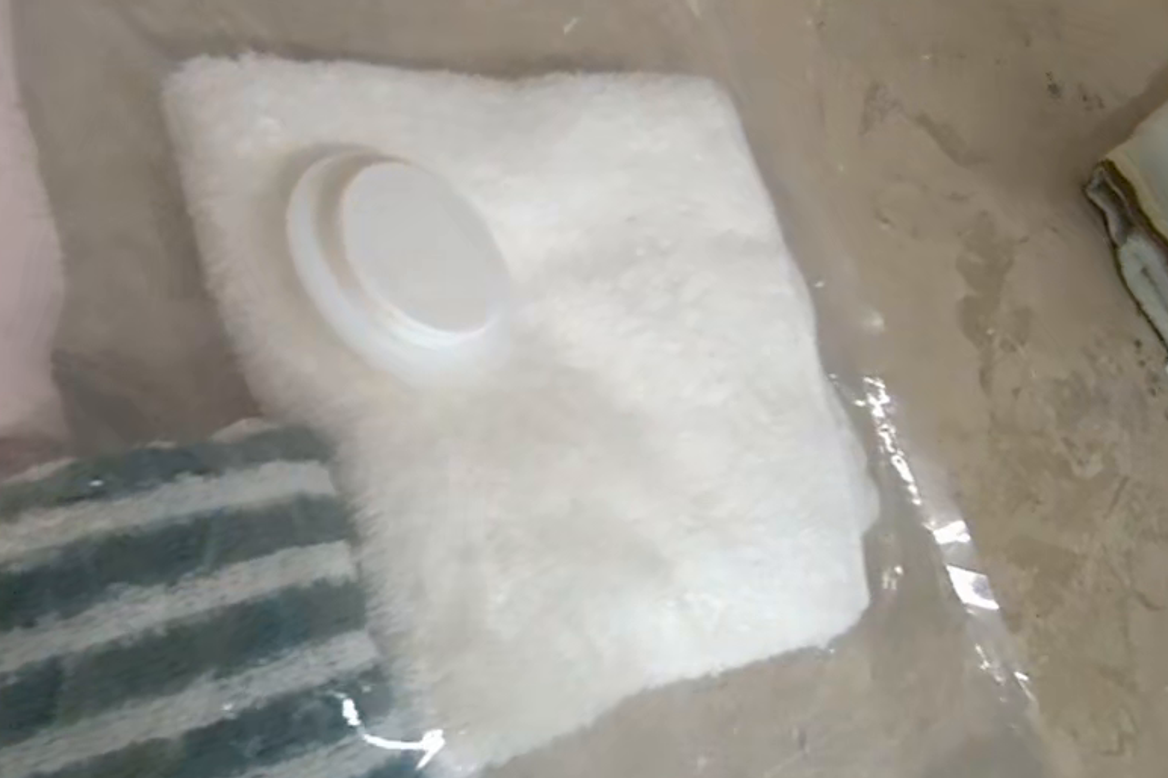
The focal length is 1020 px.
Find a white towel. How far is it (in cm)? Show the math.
Position in the image: (618, 506)
Endpoints: (429, 73), (655, 687)
Span in pixels = √((655 − 429)² + (687 − 73)²) = 654 px
Real span ≈ 14.6 cm
Distance = focal length × real span ÷ span in pixels = 1020 × 14.6 ÷ 654 = 22.8 cm
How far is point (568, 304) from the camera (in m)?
0.241
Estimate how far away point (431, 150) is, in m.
0.234
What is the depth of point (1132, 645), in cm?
39.0
